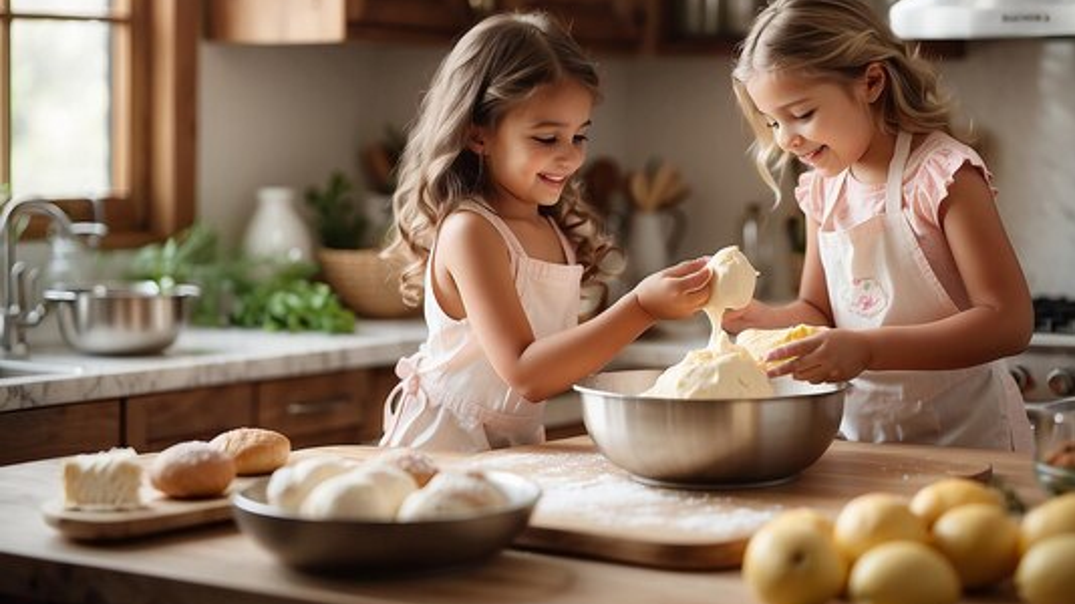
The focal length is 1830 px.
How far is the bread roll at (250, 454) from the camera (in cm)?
218.4
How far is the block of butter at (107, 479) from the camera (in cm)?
192.4
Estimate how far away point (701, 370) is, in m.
2.146
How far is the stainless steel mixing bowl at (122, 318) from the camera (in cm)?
359.8
